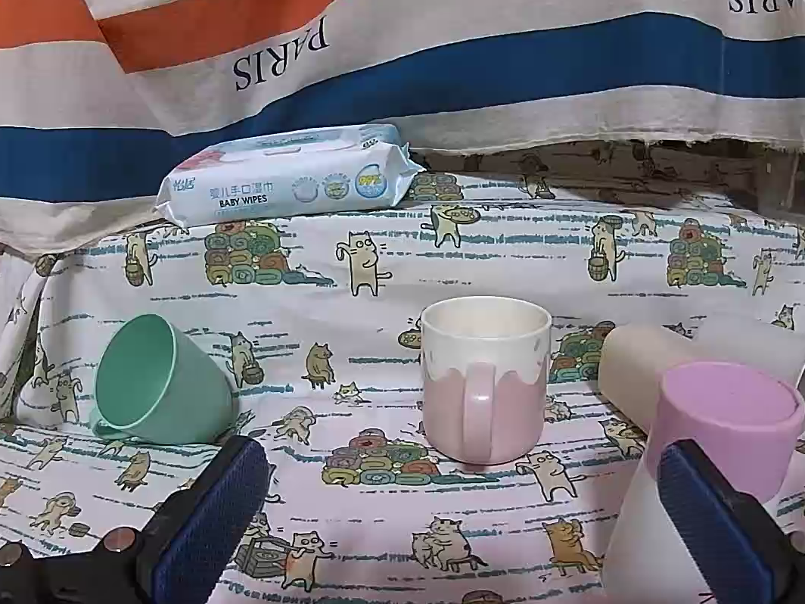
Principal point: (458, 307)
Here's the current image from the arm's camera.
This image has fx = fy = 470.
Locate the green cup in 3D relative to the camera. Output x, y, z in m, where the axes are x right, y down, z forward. (-0.198, 0.066, 0.254)
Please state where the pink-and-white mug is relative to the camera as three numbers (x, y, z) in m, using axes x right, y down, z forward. (0.014, 0.028, 0.259)
